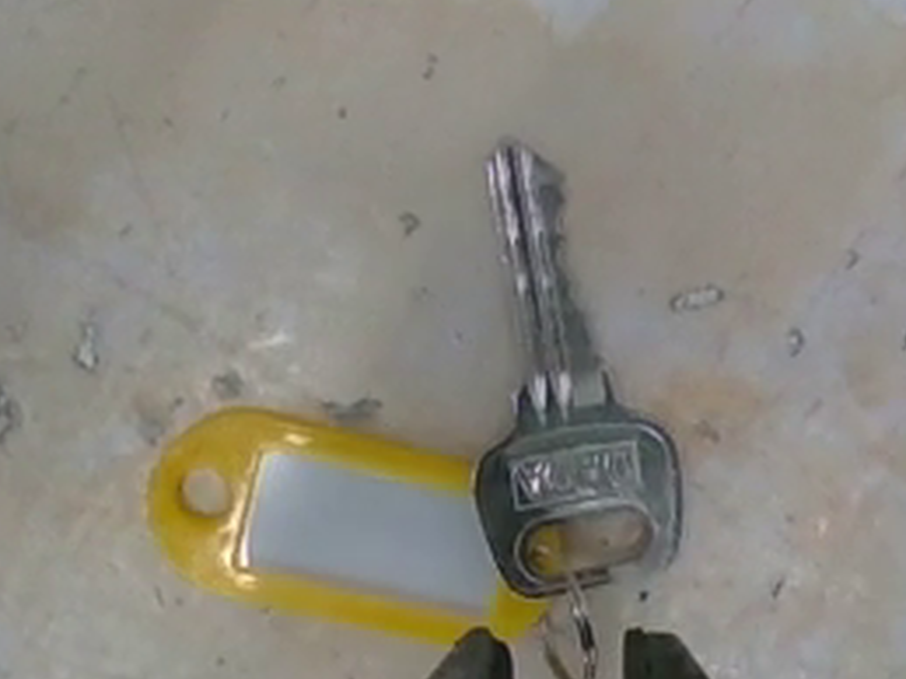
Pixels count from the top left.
<question>Were the yellow-tagged key @ [278, 509] and the silver key @ [582, 488] swapped, would the camera then see the yellow-tagged key @ [278, 509] to the right or left of the silver key @ [582, 488]?</question>
<answer>Right.</answer>
<question>Suppose an object were set at the exact midpoint of the silver key @ [582, 488] and the yellow-tagged key @ [278, 509]. Would it show up left of the silver key @ [582, 488] in the image?</question>
<answer>Yes.</answer>
